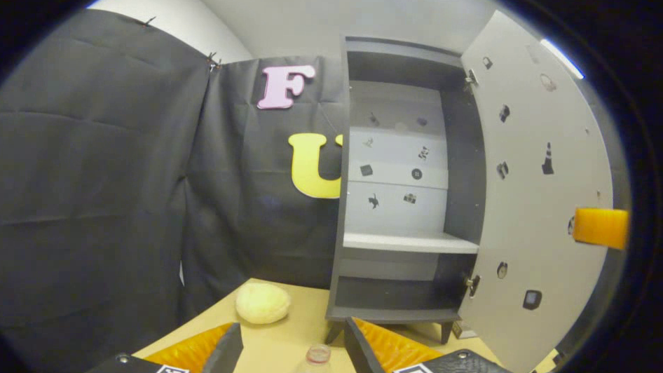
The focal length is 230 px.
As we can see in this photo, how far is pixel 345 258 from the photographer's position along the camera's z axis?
743 mm

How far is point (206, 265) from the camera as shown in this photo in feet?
2.92

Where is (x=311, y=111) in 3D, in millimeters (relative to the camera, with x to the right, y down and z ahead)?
(-81, -404, 1001)

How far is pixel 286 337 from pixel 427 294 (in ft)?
1.51

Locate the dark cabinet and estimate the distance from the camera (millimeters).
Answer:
(399, 188), 768 millimeters

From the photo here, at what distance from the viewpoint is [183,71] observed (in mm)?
861

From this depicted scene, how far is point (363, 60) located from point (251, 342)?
3.295 ft

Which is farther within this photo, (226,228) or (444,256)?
(226,228)

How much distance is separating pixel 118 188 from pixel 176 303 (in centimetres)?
67.5

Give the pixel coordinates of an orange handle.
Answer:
[600,228]

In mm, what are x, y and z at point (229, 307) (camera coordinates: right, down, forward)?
(-345, 476, 614)

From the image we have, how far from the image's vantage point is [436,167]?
2.513 feet

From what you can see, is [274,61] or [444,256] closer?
[444,256]

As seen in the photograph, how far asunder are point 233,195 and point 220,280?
0.47 meters

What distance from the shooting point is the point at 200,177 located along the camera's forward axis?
928 millimetres

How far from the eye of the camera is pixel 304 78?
102.8cm

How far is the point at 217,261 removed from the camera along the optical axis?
35.13 inches

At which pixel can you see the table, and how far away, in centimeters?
(266, 364), 36.3 centimeters

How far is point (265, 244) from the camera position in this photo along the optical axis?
89.3cm
